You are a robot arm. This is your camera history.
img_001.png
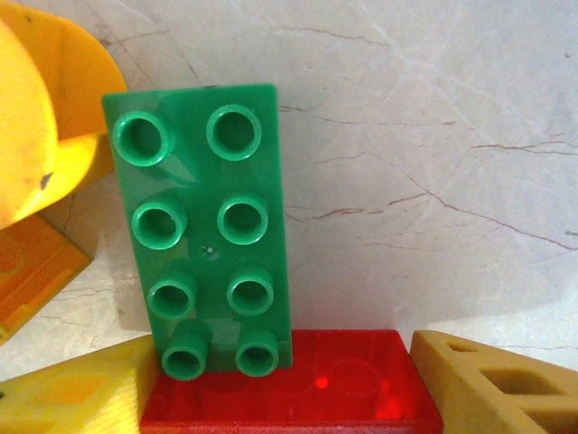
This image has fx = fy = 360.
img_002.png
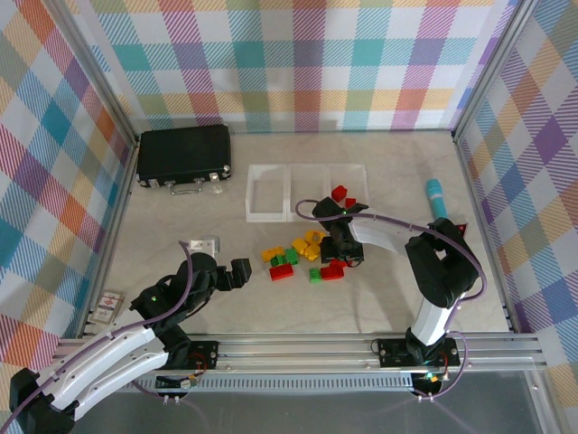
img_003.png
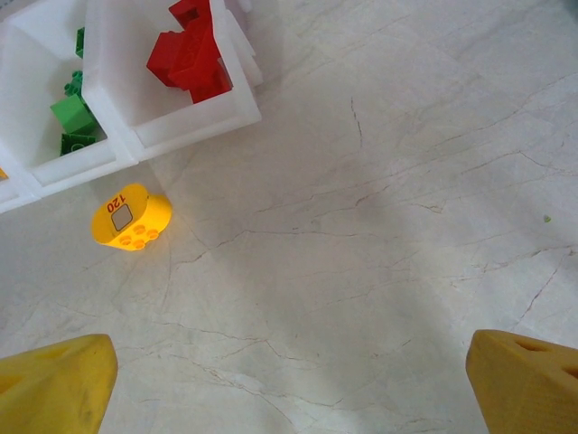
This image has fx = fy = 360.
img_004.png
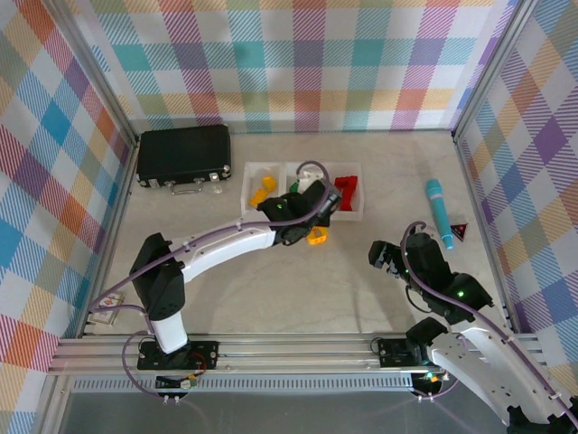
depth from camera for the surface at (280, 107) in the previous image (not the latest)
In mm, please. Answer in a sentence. I'd estimate 308 mm.
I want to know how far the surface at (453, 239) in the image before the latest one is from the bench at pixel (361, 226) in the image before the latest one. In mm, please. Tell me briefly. Estimated: 61 mm.
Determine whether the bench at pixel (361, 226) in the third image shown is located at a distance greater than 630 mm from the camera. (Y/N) N
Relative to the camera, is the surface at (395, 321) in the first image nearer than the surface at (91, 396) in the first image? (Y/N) N
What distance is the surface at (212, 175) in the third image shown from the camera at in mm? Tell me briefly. 314 mm from the camera.
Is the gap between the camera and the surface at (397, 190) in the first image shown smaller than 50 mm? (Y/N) N
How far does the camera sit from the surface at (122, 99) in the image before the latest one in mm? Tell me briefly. 283 mm.
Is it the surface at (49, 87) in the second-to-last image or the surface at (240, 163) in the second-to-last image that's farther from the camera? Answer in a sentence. The surface at (49, 87) in the second-to-last image, it's more distant.
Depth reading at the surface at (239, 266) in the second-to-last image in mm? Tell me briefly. 282 mm or so.
